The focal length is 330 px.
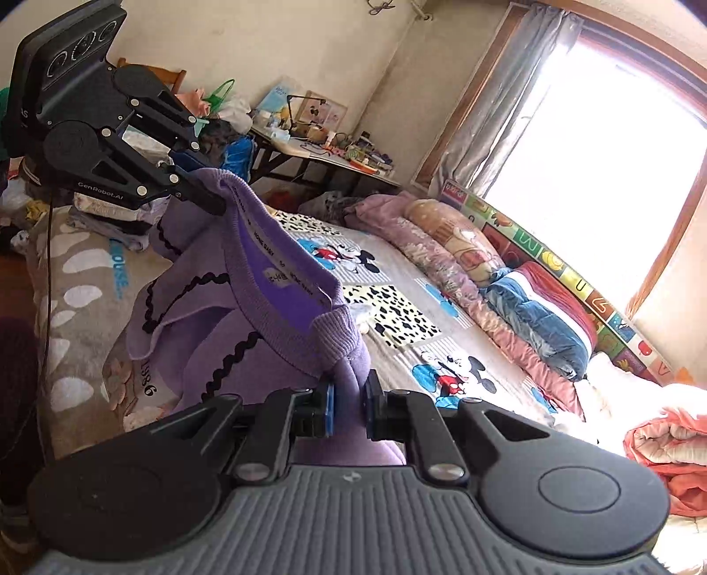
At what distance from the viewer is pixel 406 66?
1.973 m

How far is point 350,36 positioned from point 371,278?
1815mm

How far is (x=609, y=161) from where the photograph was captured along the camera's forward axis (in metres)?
1.215

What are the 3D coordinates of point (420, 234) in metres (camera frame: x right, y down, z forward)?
(0.334, -0.305, 1.524)

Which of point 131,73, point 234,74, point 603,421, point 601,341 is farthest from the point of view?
point 234,74

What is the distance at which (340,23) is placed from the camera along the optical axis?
1.620 meters

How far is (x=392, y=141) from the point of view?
2.129 meters

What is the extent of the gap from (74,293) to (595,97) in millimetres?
2311

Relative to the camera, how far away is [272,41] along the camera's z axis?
4.904 feet

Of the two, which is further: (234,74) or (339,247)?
(234,74)

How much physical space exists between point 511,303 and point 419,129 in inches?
55.04

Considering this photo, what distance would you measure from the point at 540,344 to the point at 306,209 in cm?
160.9

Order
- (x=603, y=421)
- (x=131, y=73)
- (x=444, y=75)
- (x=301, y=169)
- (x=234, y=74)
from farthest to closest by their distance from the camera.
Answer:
(x=301, y=169) → (x=444, y=75) → (x=234, y=74) → (x=603, y=421) → (x=131, y=73)

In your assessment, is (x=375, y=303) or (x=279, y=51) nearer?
(x=375, y=303)

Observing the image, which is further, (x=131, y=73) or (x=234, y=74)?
(x=234, y=74)

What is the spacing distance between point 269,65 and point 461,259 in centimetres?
160.1

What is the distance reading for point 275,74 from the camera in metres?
1.663

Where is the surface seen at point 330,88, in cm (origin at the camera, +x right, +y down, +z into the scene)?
(-13.0, -145.4, 195.0)

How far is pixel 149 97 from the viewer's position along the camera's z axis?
17.4 cm

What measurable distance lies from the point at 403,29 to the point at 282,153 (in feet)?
5.231

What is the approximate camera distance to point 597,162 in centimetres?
126.0

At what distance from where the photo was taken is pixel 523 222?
1.588 m

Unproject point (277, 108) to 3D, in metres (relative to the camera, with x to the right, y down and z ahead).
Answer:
(-0.434, -1.152, 1.722)
